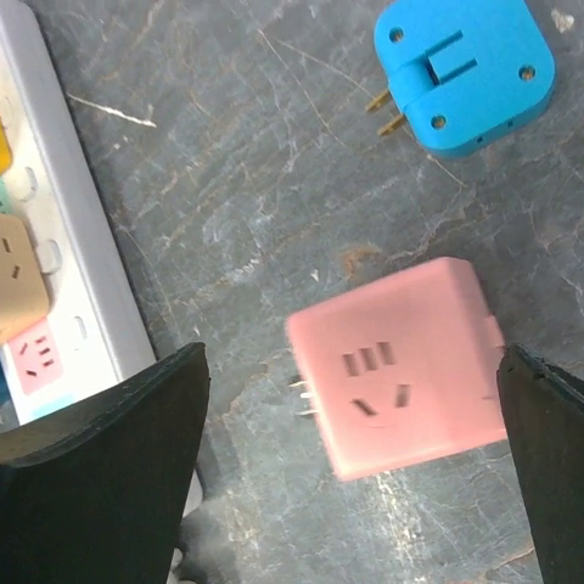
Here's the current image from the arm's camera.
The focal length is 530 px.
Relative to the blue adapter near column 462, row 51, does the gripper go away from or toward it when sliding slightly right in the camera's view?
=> toward
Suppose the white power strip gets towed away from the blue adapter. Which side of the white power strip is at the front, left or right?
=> left
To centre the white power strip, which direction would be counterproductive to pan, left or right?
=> right
